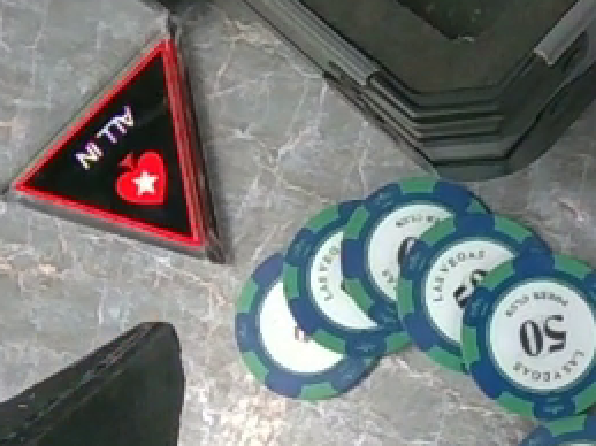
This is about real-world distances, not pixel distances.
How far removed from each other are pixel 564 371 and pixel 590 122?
0.206 ft

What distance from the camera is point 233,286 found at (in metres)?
0.27

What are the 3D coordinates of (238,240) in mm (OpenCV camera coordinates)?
(-15, 5, 270)

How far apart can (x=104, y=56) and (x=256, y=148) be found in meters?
0.06

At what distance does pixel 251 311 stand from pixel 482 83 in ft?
0.33

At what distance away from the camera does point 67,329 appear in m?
0.28

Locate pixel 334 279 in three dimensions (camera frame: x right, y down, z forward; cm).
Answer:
(1.0, 1.4, 25.1)

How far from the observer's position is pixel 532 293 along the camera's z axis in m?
0.23

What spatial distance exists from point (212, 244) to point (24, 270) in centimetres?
5.8

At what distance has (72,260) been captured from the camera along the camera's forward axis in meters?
0.29

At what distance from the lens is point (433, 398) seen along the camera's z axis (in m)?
0.25

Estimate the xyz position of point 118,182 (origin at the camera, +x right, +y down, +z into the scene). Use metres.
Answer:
(-0.047, -0.011, 0.277)

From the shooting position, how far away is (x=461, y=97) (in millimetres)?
189

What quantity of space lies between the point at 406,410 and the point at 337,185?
0.201ft

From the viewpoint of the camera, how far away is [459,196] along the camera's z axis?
24.7 cm

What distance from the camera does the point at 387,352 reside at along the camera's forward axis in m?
0.25

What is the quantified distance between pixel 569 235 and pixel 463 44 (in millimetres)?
71

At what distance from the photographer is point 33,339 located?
11.25 inches
